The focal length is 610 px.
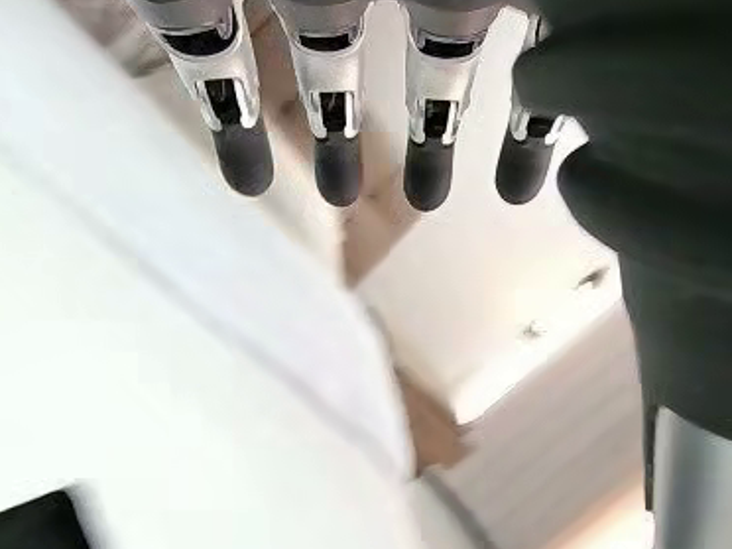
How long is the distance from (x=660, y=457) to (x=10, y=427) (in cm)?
42.4

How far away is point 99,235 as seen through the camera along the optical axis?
2.240ft

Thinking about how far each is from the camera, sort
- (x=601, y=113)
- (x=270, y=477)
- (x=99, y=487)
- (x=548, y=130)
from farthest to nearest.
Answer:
1. (x=270, y=477)
2. (x=99, y=487)
3. (x=548, y=130)
4. (x=601, y=113)

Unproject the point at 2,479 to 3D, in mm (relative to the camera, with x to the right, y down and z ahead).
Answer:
(-217, 123, 364)

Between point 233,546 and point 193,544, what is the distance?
0.05 m

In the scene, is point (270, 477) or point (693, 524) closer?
point (693, 524)

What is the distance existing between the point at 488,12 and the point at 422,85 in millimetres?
35

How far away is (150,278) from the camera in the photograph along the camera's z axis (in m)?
0.71

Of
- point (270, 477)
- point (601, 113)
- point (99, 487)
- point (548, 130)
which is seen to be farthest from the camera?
point (270, 477)

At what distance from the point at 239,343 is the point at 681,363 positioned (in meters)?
0.75

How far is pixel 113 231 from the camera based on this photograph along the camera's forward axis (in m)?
0.71

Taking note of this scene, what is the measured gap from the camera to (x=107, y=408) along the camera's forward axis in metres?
0.49

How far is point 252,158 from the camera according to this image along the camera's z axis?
0.562 feet

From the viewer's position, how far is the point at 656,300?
2.56 inches

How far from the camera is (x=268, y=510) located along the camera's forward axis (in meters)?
0.57

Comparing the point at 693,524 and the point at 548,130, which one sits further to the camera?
the point at 548,130

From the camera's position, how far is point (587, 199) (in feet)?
0.21

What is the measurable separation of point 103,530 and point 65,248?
0.32m

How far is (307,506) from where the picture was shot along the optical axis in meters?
0.64

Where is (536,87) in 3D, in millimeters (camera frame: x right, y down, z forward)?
(17, -19, 64)

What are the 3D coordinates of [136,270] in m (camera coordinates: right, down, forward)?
(-0.256, -0.004, 0.693)

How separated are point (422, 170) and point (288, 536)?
1.584ft
